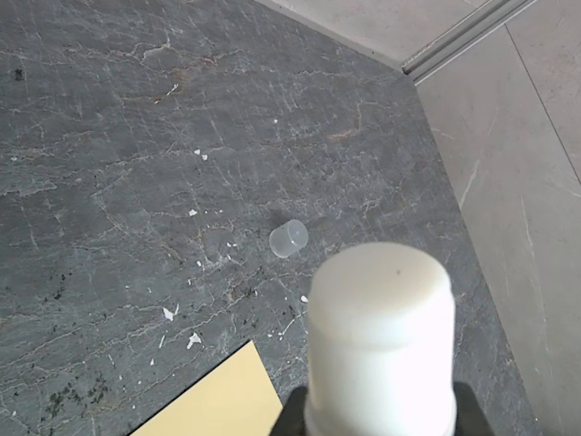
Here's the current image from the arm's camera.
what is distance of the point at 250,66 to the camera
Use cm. 49.1 cm.
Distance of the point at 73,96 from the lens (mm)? 353 mm.
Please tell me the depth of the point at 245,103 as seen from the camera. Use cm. 46.6 cm.
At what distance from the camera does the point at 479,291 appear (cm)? 65.3 cm.
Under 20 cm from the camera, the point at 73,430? No.
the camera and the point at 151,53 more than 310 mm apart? Yes.
